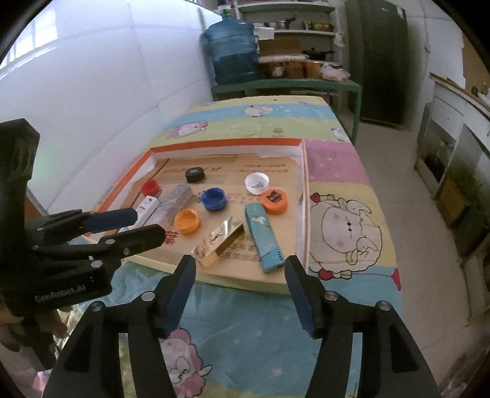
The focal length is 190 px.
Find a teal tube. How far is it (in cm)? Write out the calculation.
Position in the image: (263, 237)
Edge pixels: (252, 240), (273, 232)
Apparent size = √((273 - 252)² + (240 - 232)²) = 22 px
True size ≈ 2.2 cm
Depth = focal length · true size / apparent size = 190 · 2.2 / 22 = 19.0 cm
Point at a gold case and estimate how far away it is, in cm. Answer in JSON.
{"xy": [219, 242], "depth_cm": 18.5}
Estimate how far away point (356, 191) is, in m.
0.225
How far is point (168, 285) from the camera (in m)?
0.082
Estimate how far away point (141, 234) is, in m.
0.124
